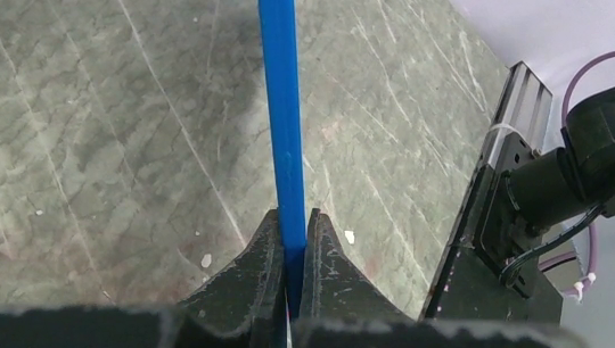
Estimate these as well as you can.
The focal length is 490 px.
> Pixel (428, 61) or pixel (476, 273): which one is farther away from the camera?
Pixel (428, 61).
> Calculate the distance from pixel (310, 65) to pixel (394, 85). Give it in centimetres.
10.1 centimeters.
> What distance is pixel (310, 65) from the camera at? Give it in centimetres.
39.0 centimeters.
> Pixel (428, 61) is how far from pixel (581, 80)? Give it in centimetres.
28.1 centimeters.
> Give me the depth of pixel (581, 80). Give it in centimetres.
65.1 centimeters.
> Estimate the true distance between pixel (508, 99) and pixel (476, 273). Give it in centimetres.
28.6 centimeters.
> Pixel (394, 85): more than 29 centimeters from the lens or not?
Yes.
